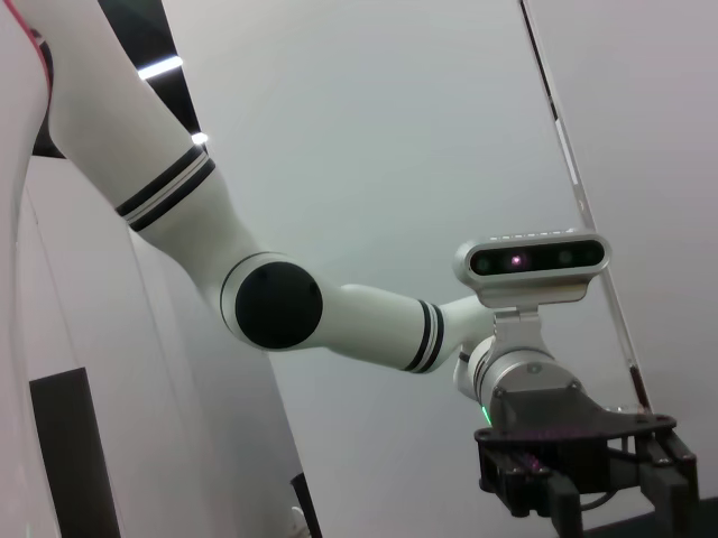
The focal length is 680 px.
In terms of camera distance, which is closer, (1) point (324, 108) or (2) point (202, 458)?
(1) point (324, 108)

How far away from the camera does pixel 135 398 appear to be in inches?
73.81

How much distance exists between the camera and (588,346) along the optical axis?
2.259 ft

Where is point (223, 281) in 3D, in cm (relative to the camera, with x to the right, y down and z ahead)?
(-9.2, 0.7, 43.6)

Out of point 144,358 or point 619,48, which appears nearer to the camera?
point 619,48

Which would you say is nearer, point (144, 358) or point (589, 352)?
point (589, 352)

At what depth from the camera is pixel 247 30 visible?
2.497 ft

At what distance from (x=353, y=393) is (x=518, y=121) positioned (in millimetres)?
338

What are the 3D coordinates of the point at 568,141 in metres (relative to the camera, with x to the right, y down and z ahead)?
(0.202, -0.130, 0.684)

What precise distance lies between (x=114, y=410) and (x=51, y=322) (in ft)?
1.113

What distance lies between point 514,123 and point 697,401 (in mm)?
328

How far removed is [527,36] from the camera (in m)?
0.688

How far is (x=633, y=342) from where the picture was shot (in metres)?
0.680

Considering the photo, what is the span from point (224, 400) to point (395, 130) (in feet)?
5.851

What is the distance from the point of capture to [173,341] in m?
2.103

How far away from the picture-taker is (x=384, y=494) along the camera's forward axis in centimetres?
74.1

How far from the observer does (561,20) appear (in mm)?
679

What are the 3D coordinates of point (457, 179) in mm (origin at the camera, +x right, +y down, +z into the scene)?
(95, -95, 711)

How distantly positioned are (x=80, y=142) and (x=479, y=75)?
433 mm

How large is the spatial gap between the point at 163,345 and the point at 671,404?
164.6 centimetres

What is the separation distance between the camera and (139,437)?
6.125 ft
